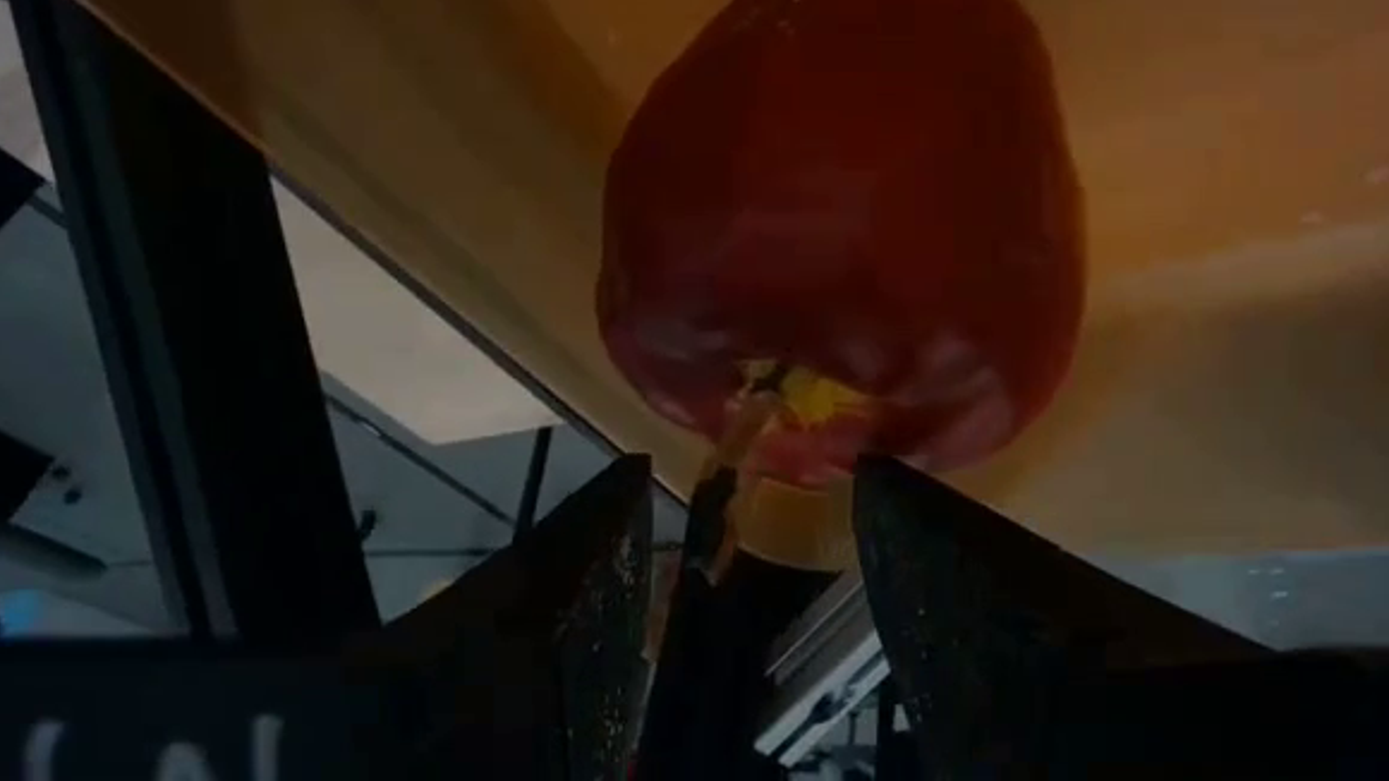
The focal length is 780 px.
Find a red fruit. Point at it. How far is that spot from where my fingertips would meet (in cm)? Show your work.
Where the fingertips would meet: at (762, 492), depth ≈ 11.0 cm
Red fruit: at (841, 207), depth ≈ 8.9 cm
Ahead = object depth - fingertip depth = 8.9 - 11.0 = -2.1 cm
Right of the fingertips ≈ 0.7 cm
Down from the fingertips ≈ -3.6 cm
Straight-line distance = √(ahead² + right² + down²) = √((-2.1)² + 0.7² + (-3.6)²) = 4.2 cm
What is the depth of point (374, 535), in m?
2.99
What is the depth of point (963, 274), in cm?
9.4
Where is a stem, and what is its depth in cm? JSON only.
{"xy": [722, 482], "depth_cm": 10.4}
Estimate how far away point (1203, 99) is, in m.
0.14
